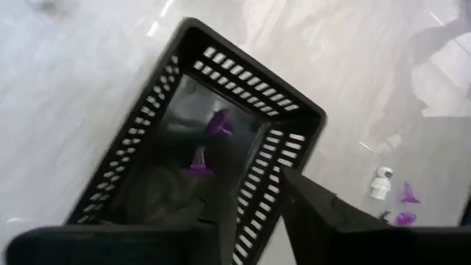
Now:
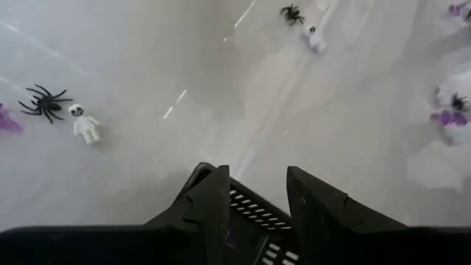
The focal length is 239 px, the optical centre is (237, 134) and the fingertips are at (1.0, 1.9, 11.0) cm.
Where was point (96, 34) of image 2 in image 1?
out of view
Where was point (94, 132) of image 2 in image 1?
out of view
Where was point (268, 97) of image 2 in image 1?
out of view
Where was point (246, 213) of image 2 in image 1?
[244, 97]
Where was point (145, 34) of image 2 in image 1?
out of view
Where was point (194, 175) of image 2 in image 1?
[180, 34]
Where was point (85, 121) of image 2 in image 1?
out of view
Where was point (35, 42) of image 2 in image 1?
out of view
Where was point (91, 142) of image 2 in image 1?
[40, 2]
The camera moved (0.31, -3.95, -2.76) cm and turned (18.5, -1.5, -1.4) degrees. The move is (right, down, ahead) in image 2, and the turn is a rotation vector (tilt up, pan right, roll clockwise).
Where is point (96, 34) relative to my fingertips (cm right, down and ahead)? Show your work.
Same point in image 1: out of view, so can't triangulate
Depth ≈ 21.8 cm
Right of the camera ≈ -13.0 cm
Down from the camera ≈ -9.2 cm
From the fingertips = (right, down, depth) − fingertips = (-13.0, -9.2, 21.8) − (1.0, 1.9, 11.0) = (-14.0, -11.1, 10.8) cm
Between the fingers? no
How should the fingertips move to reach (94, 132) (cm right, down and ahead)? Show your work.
Same point in image 1: out of view, so can't triangulate
Depth ≈ 19.2 cm
Right of the camera = (x − centre x) × depth ÷ focal length = (94 − 237) × 19.2 ÷ 239 = -11.5 cm
Down from the camera = (y − centre y) × depth ÷ focal length = (132 − 134) × 19.2 ÷ 239 = -0.2 cm
From the fingertips = (right, down, depth) − fingertips = (-11.5, -0.2, 19.2) − (1.0, 1.9, 11.0) = (-12.5, -2.1, 8.2) cm
Between the fingers? no
